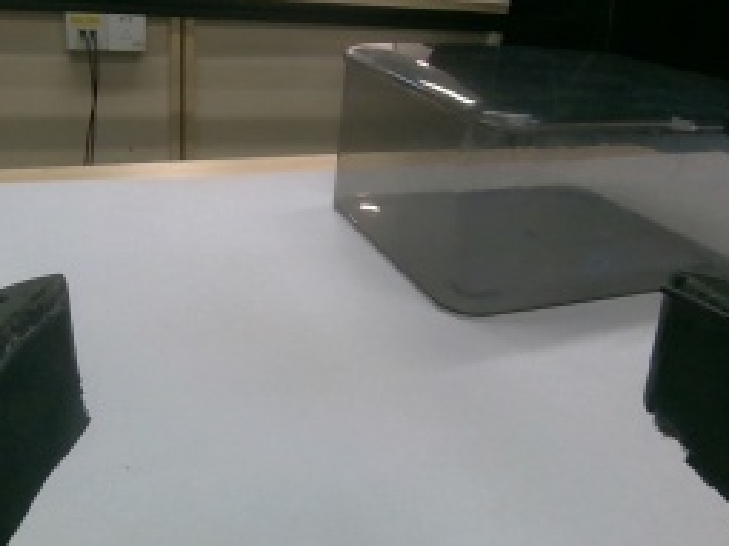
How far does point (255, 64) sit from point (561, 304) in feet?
4.506

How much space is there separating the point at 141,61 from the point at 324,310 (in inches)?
50.75

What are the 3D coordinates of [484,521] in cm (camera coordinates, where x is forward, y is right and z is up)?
(20.4, 3.8, -7.9)

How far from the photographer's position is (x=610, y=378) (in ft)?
0.934

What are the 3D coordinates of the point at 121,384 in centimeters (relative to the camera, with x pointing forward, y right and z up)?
(23.5, -9.5, -4.4)

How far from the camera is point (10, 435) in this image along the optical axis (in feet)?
0.233

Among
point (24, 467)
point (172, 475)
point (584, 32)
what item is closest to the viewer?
point (24, 467)

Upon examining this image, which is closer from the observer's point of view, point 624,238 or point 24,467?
point 24,467

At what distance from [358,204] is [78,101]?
1206mm

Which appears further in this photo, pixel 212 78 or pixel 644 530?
pixel 212 78

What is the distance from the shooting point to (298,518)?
19.3 cm

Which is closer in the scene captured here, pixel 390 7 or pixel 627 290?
pixel 627 290

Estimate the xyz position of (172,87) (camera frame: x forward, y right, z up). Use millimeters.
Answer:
(1444, -461, 447)

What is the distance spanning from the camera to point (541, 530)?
0.204m

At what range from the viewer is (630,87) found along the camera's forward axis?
349 mm

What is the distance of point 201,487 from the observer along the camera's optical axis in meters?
0.198

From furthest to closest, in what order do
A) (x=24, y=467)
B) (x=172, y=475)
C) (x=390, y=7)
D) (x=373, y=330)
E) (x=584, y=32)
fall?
(x=584, y=32)
(x=390, y=7)
(x=373, y=330)
(x=172, y=475)
(x=24, y=467)

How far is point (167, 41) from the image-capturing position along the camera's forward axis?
1.387 meters

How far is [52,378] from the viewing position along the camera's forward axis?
0.268 feet

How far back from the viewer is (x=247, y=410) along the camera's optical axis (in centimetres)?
23.3

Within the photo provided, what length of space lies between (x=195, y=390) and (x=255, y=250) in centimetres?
12.6

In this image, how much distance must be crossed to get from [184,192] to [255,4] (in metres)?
1.119

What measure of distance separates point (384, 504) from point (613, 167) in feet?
0.630
